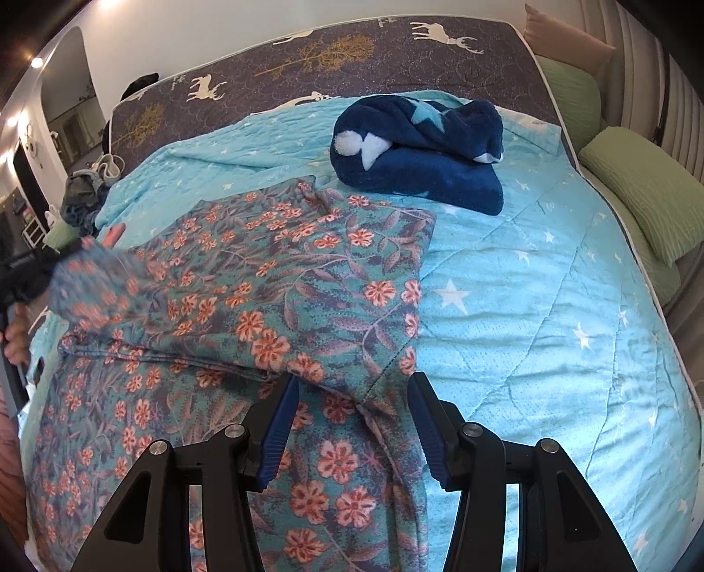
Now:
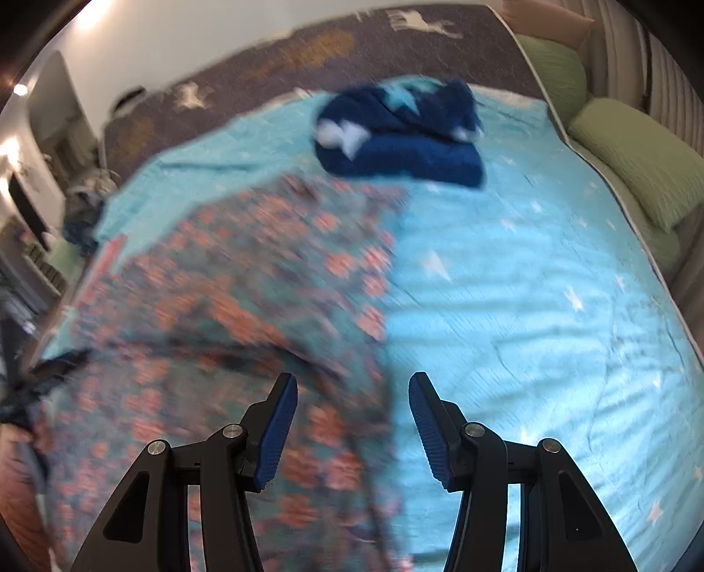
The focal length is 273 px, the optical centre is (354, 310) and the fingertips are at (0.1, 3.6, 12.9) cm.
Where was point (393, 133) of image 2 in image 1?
[412, 148]
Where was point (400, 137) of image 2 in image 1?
[420, 152]
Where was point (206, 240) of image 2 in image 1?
[207, 239]
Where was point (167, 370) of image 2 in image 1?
[162, 377]
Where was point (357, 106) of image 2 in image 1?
[380, 116]
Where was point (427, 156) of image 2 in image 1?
[446, 176]
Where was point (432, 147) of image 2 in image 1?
[453, 167]
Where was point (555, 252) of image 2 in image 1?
[564, 285]
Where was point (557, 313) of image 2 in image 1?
[566, 351]
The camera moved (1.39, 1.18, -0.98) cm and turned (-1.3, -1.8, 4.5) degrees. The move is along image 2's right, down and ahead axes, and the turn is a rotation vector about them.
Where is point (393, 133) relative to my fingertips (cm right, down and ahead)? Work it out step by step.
Same point in image 1: (412, 148)
Lens distortion: too large to triangulate
Depth: about 24.5 cm
Right of the camera: about 4.1 cm
Down from the camera: about -18.9 cm
From the fingertips = (right, down, depth) - fingertips = (4.1, -18.9, 24.5) - (0.1, 3.6, 12.9) = (4.0, -22.5, 11.6) cm
Between the fingers? no
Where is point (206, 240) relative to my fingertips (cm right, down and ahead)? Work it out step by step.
Same point in image 1: (207, 239)
Lens distortion: too large to triangulate
Depth: about 26.7 cm
Right of the camera: about -16.7 cm
Down from the camera: about -7.8 cm
From the fingertips = (right, down, depth) - fingertips = (-16.7, -7.8, 26.7) - (0.1, 3.6, 12.9) = (-16.8, -11.4, 13.8) cm
Between the fingers? no
